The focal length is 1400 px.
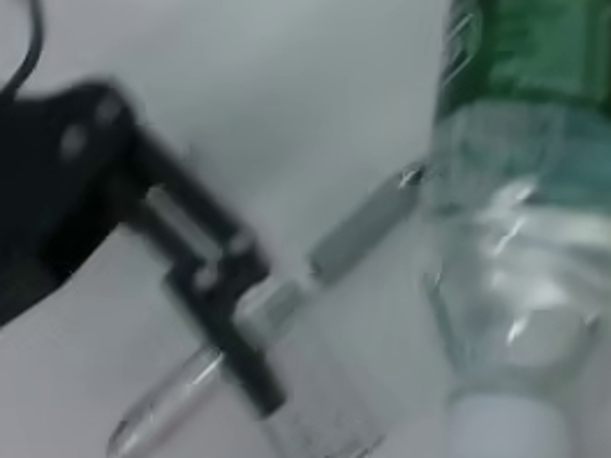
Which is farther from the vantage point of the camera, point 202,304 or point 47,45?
point 47,45

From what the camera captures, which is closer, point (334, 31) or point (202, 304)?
point (202, 304)

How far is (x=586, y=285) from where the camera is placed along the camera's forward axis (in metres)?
0.355

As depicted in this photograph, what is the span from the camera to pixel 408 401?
406 millimetres

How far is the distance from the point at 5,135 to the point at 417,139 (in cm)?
17.5

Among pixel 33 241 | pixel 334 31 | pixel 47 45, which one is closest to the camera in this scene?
pixel 33 241

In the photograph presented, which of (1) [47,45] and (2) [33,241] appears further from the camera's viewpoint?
(1) [47,45]

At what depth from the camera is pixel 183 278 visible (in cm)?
31.2

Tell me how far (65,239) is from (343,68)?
0.195 m

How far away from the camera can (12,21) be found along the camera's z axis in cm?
57.2

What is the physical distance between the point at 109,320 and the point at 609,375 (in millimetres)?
172

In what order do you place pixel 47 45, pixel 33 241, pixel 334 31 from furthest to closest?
pixel 47 45
pixel 334 31
pixel 33 241

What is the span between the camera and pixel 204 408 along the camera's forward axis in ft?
1.429

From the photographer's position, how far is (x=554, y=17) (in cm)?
37.8

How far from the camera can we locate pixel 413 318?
1.373ft

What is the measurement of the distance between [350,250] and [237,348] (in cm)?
12.0

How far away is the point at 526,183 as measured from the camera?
35.9cm

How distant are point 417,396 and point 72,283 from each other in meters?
0.141

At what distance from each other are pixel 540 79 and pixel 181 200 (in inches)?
4.35

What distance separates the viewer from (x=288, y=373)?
1.353ft

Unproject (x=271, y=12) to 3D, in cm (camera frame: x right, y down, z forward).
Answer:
(-1.2, -7.9, 51.0)

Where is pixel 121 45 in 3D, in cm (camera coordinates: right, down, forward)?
(-7.0, -7.0, 53.8)

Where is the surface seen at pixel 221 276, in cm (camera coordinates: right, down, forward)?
(-1.9, 1.0, 31.2)
